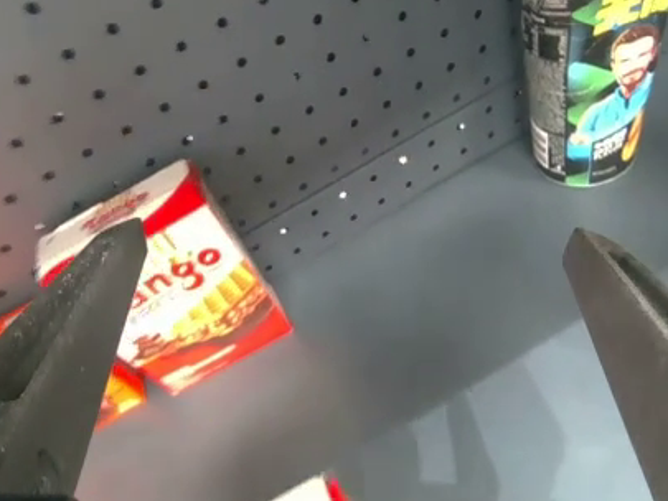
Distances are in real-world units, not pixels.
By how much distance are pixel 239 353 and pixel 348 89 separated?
0.197 meters

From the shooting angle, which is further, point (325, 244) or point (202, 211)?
point (325, 244)

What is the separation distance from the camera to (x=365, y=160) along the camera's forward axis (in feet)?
1.303

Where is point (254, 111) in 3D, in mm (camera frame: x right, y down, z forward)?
(-48, -85, 334)

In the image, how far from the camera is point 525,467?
29.4cm

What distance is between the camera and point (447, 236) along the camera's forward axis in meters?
0.409

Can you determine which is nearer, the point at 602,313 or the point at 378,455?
the point at 602,313

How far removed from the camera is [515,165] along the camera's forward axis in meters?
0.435

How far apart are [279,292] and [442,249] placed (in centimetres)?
12.8

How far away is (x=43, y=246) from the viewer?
0.301 meters

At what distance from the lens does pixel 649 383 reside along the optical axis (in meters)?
0.093

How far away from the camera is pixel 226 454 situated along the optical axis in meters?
0.346

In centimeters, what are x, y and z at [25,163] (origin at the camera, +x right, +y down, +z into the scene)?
(-16.7, -4.7, 28.8)

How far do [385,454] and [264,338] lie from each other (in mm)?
120

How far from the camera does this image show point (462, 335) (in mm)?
355

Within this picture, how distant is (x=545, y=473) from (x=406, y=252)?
0.180 metres

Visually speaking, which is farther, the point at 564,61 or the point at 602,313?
the point at 564,61

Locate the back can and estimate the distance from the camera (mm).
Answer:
(594, 70), 330 mm
